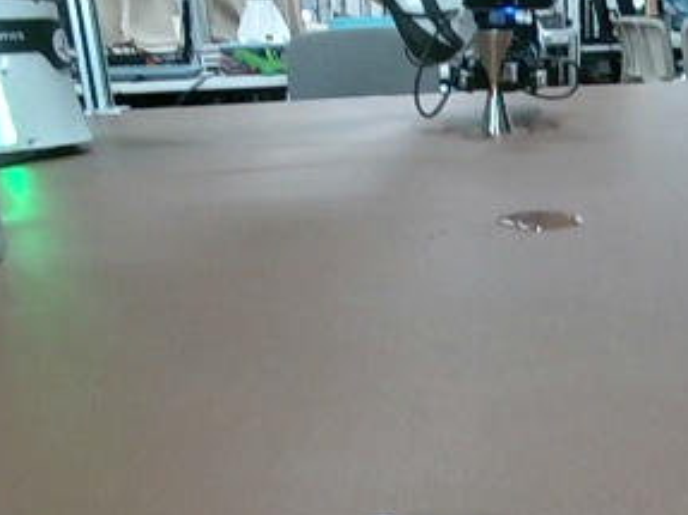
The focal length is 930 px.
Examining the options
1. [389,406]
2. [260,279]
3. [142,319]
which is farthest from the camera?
[260,279]

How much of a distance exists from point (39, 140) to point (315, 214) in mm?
529

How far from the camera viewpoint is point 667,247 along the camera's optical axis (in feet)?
1.692

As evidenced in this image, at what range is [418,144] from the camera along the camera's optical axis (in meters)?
1.034

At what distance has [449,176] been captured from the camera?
2.693 feet

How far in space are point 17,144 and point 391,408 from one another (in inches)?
34.13

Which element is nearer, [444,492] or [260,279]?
[444,492]

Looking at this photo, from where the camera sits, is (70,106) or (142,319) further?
(70,106)

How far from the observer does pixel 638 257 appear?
1.653 ft

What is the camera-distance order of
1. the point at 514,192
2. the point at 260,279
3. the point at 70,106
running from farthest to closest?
the point at 70,106 > the point at 514,192 > the point at 260,279

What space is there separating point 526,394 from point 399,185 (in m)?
0.480

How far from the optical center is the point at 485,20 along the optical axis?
3.495ft

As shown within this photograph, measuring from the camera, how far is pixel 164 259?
595 millimetres

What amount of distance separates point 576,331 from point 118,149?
894 mm

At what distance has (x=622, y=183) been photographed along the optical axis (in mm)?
722

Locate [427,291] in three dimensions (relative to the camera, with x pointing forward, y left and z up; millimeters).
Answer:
(477, -44, -17)

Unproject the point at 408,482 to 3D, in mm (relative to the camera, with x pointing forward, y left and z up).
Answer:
(277, -19, -68)

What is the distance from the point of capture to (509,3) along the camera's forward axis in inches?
41.48

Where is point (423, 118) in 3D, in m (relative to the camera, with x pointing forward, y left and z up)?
(1.313, -0.113, 0.193)

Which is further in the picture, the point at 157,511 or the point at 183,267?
the point at 183,267

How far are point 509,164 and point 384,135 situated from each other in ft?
1.056

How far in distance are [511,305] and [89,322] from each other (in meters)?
0.205

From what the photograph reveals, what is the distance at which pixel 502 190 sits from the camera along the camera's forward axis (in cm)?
73.8
